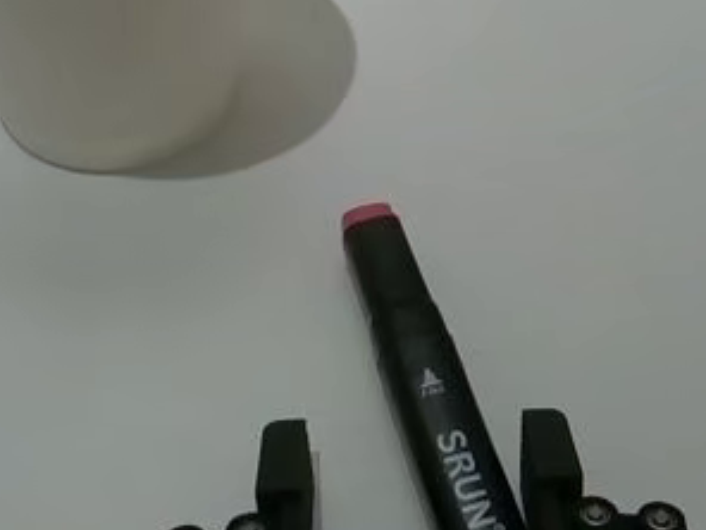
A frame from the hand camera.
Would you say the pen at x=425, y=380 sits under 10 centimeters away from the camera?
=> no
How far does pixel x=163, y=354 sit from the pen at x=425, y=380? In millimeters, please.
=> 61 millimeters
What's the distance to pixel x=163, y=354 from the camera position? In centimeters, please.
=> 20.8 centimeters
